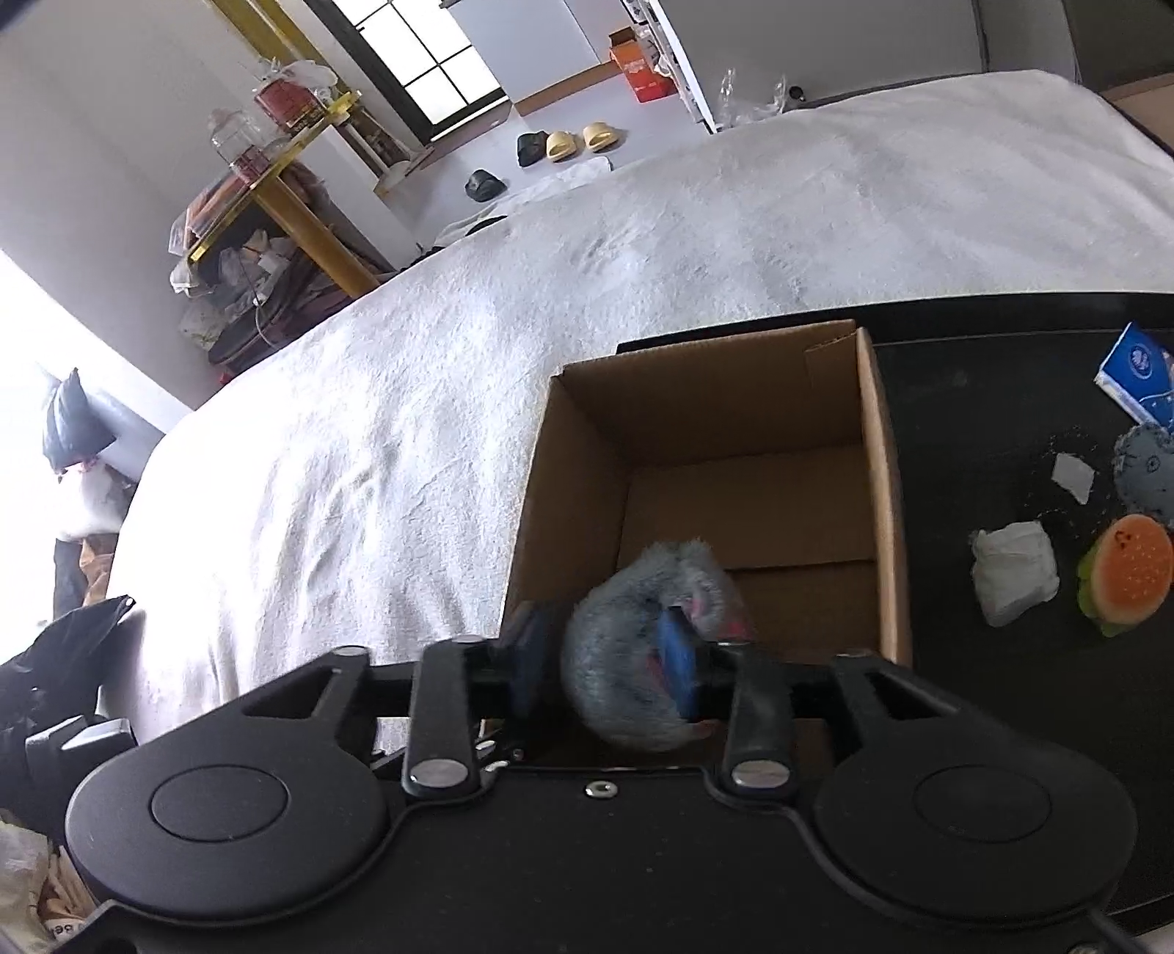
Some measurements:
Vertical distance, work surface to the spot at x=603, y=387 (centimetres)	9.0
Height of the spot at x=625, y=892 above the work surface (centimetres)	20.2
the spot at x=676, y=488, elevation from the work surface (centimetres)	1.6
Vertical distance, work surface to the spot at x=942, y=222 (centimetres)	0.0
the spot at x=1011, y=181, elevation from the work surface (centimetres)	0.0
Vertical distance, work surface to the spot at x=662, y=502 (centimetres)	1.6
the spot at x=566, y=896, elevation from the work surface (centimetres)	20.5
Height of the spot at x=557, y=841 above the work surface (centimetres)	20.0
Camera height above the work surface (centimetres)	25.6
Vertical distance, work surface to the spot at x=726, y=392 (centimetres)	7.2
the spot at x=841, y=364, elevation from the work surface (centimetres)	7.8
